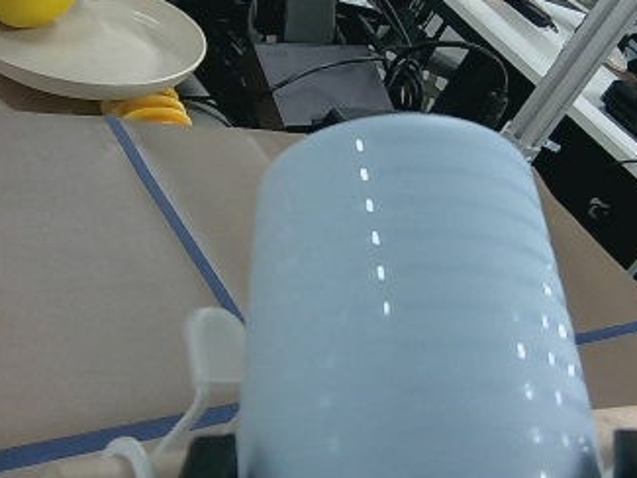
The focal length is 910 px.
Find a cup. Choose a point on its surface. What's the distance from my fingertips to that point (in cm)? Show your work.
Where the fingertips would meet: at (421, 477), depth ≈ 16.0 cm
Cup: at (418, 463), depth ≈ 12.9 cm
Ahead = object depth - fingertip depth = 12.9 - 16.0 = -3.1 cm
Right of the fingertips ≈ -0.3 cm
Down from the fingertips ≈ -1.3 cm
Straight-line distance = √(ahead² + right² + down²) = √((-3.1)² + (-0.3)² + (-1.3)²) = 3.4 cm
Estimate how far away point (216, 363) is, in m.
0.237
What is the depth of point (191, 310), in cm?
49.7
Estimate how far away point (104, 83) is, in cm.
69.8
